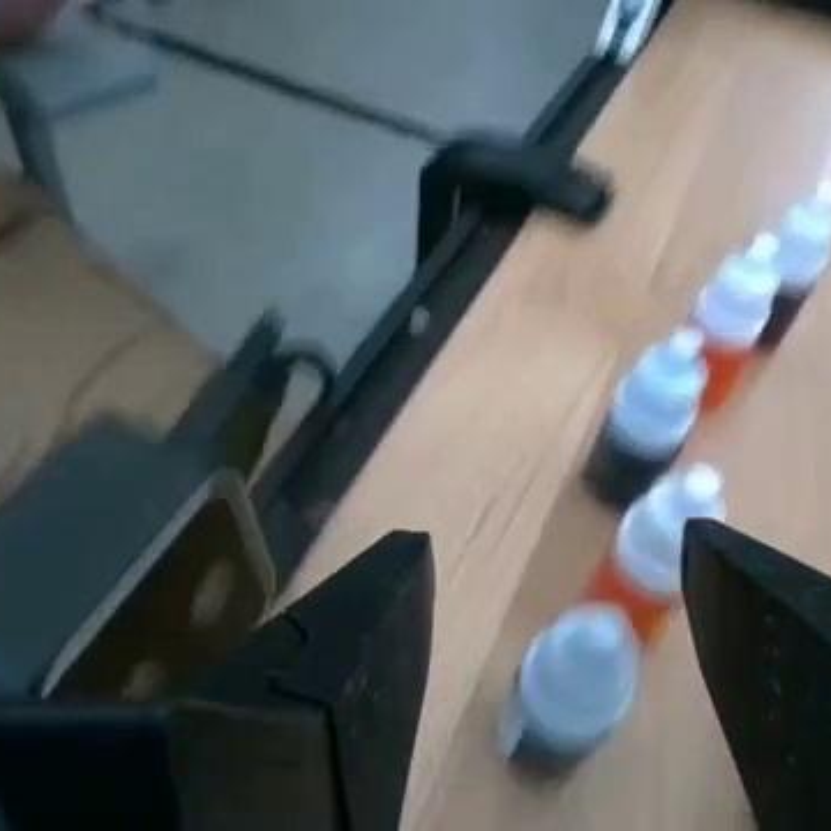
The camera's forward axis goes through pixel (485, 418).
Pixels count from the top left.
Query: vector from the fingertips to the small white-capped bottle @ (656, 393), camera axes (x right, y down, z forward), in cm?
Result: (2.3, -2.4, 4.3)
